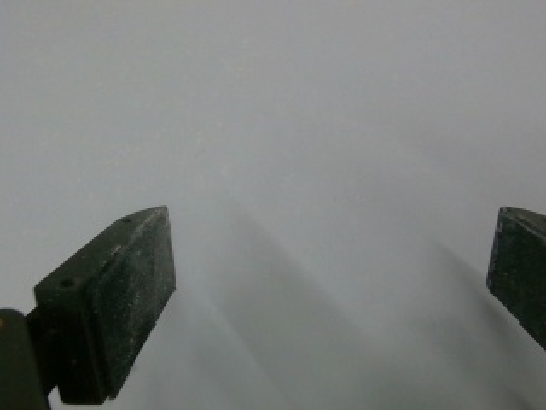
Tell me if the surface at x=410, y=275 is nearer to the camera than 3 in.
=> No
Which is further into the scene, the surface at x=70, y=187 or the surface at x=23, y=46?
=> The surface at x=23, y=46
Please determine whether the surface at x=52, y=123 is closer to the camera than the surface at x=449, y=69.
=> No
